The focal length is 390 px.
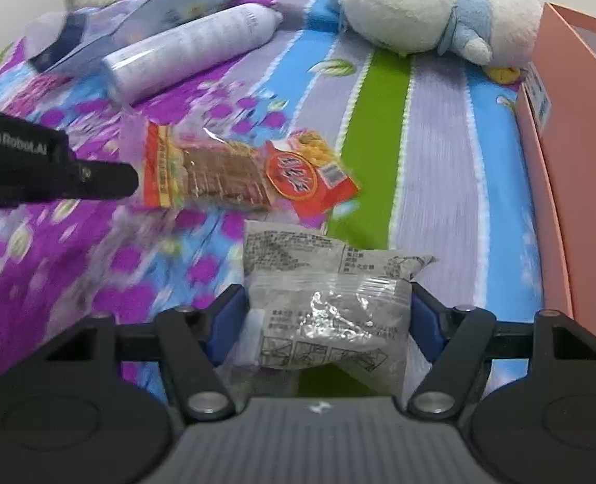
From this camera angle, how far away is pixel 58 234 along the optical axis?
22.3 cm

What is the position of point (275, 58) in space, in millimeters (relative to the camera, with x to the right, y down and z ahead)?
(-27, -197, 383)

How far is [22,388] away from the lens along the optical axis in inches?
2.14

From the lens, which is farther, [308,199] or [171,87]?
[171,87]

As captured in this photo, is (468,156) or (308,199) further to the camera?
(468,156)

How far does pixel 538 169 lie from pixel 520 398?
0.23 meters

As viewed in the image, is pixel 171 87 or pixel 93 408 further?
pixel 171 87

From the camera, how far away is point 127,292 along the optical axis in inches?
7.68

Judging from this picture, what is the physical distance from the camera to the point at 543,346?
6.8 cm

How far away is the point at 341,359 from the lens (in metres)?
0.12

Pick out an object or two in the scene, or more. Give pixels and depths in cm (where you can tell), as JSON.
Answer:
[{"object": "white-and-blue plush toy", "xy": [420, 8], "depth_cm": 31.3}, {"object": "grey crinkled snack bag", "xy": [327, 293], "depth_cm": 12.5}, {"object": "orange snack packet", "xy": [242, 176]}, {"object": "flowered bed cover", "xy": [440, 168], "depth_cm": 26.0}, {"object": "blue-white bag", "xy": [191, 2], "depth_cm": 34.4}, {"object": "open pink box", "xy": [591, 168], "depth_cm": 15.0}]

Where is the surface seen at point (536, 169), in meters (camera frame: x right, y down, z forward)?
(0.167, -0.048, 0.231)

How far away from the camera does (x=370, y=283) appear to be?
0.413 ft

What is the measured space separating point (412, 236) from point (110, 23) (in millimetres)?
446

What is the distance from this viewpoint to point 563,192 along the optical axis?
0.612 feet

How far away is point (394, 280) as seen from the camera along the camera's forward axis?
0.417 feet

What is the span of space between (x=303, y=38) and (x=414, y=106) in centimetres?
18.5

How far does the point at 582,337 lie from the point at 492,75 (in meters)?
0.37
